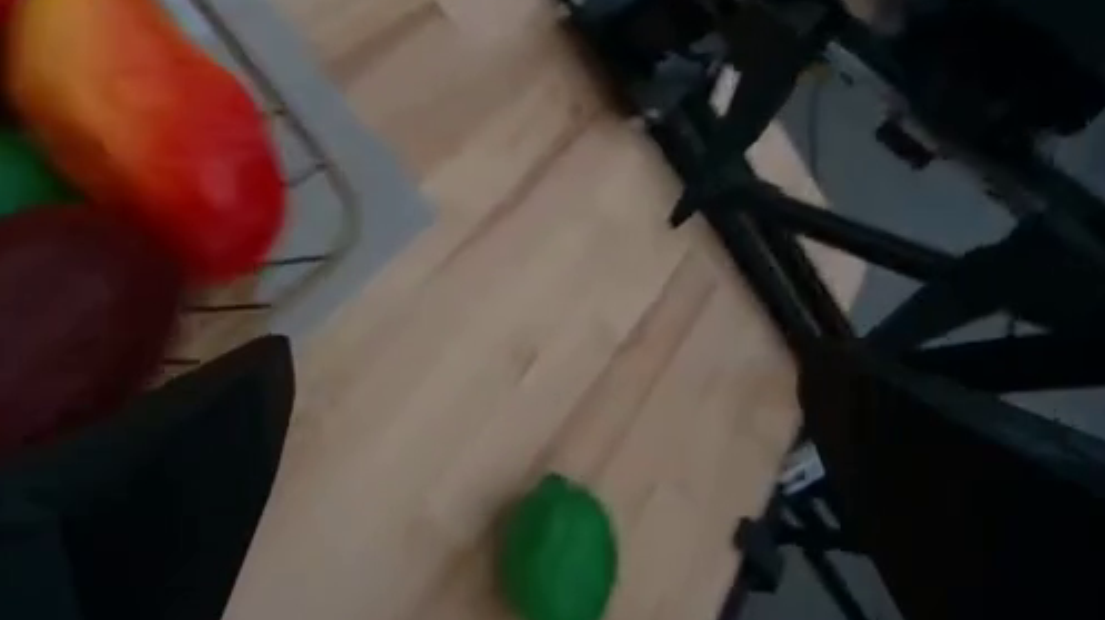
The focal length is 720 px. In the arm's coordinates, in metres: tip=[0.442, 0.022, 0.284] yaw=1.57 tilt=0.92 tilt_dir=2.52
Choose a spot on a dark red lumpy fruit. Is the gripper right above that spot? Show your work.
Dark red lumpy fruit: at (23, 343)
Spot straight below the gripper: (129, 467)
Gap right in the image ≈ -0.061 m
Gap up in the image ≈ 0.019 m
Image right, in the arm's axes = (cos(yaw), sin(yaw)) = (cos(1.57), sin(1.57)) = (0.001, 1.000)
Image up, in the arm's axes = (-sin(yaw), cos(yaw)) = (-1.000, 0.001)
Move = gap right × image right + gap up × image up = -0.061 × (0.001, 1.000) + 0.019 × (-1.000, 0.001) = (-0.019, -0.061) m
New position = tip + move = (0.442, 0.022) + (-0.019, -0.061) = (0.423, -0.039) m
Distance to move = √((-0.019)² + (-0.061)²) = 0.064 m
Lined up (within 0.02 m)? 0.064 ≥ 0.02, so no
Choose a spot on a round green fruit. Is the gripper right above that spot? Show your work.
Round green fruit: at (561, 547)
Spot straight below the gripper: (129, 467)
Gap right in the image ≈ 0.214 m
Gap up in the image ≈ -0.038 m
Image right, in the arm's axes = (cos(yaw), sin(yaw)) = (cos(1.57), sin(1.57)) = (0.001, 1.000)
Image up, in the arm's axes = (-sin(yaw), cos(yaw)) = (-1.000, 0.001)
Move = gap right × image right + gap up × image up = 0.214 × (0.001, 1.000) + (-0.038) × (-1.000, 0.001) = (0.038, 0.214) m
New position = tip + move = (0.442, 0.022) + (0.038, 0.214) = (0.480, 0.236) m
Distance to move = √(0.038² + 0.214²) = 0.217 m
Lined up (within 0.02 m)? 0.217 ≥ 0.02, so no
